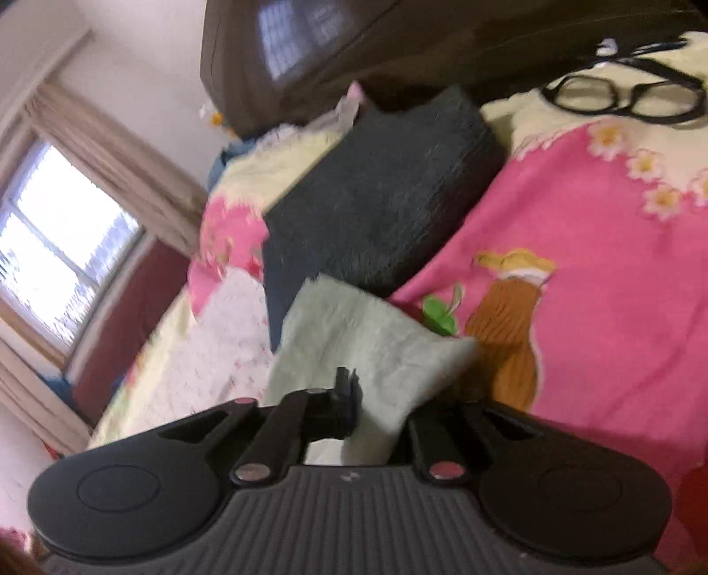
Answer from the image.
**Question:** how far away is the spot at pixel x=513, y=108 from the camera in this shot
**Answer:** 0.194 m

**Question:** Can you measure the spot at pixel x=204, y=69 to the spot at pixel x=425, y=447?
**Answer:** 1.337 m

**Question:** How far off is the spot at pixel x=152, y=379 from whoever took this picture?
**Answer:** 0.734 m

**Question:** Do you think the spot at pixel x=555, y=155 or the spot at pixel x=77, y=353 is closer to the camera?
**Answer:** the spot at pixel x=555, y=155

**Question:** what is the distance from camera to the spot at pixel x=144, y=217 minus the distance to the spot at pixel x=204, y=69
**Answer:** 0.916 m

